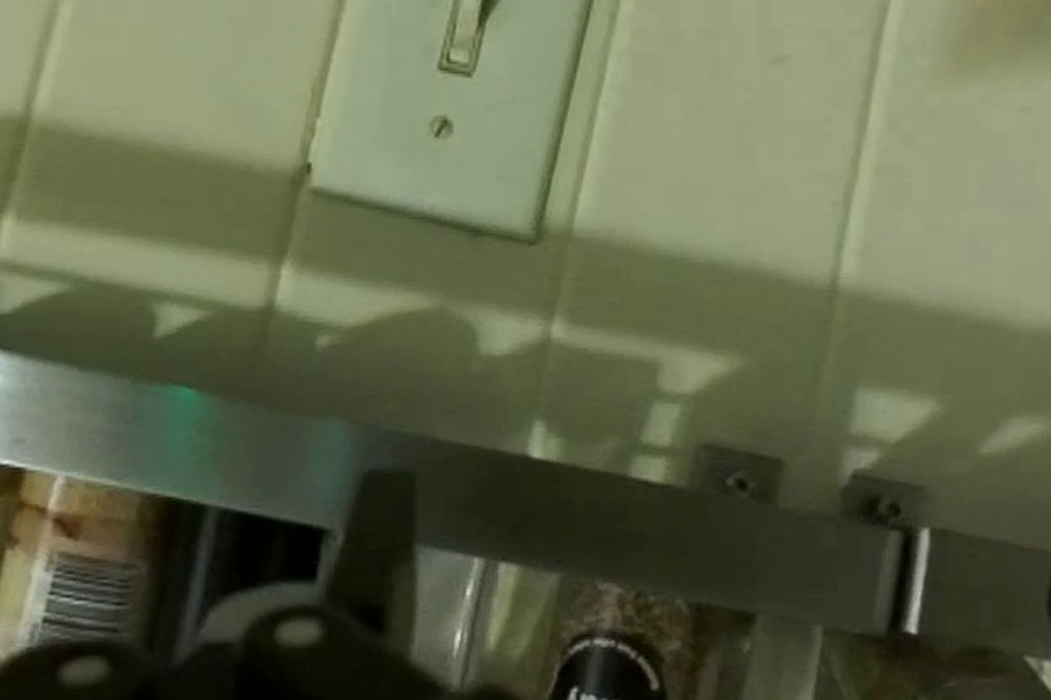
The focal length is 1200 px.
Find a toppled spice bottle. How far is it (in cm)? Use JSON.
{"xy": [630, 635], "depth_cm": 28.1}
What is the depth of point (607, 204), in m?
0.369
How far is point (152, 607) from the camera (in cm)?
30.9
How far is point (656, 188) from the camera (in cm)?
37.0
